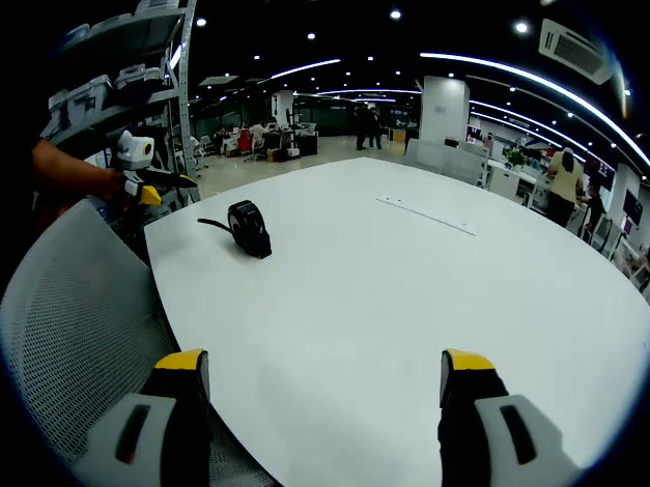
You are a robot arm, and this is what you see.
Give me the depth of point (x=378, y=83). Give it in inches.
The camera is 196.5 in from point (x=378, y=83).
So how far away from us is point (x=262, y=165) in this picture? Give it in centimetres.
Maybe 416.7 cm.
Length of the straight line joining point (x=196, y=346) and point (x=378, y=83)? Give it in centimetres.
approx 698.2 cm
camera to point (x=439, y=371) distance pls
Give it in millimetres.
192 mm from the camera.
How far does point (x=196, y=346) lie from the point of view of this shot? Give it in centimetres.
Estimated at 21.7 cm.
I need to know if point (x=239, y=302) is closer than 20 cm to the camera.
Nope.
